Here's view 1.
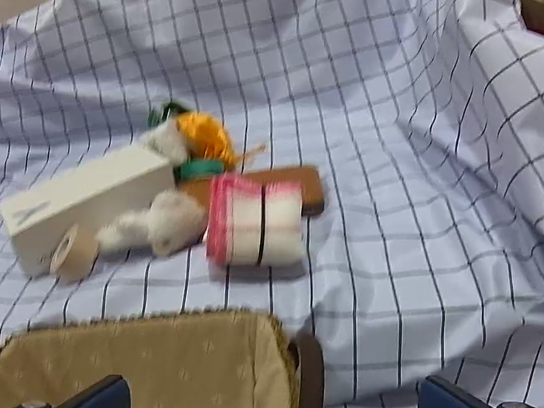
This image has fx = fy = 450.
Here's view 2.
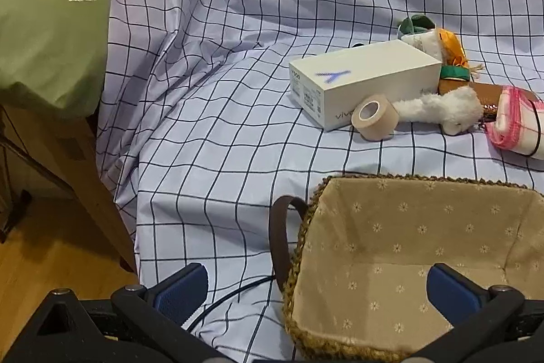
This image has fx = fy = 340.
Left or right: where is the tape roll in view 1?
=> left
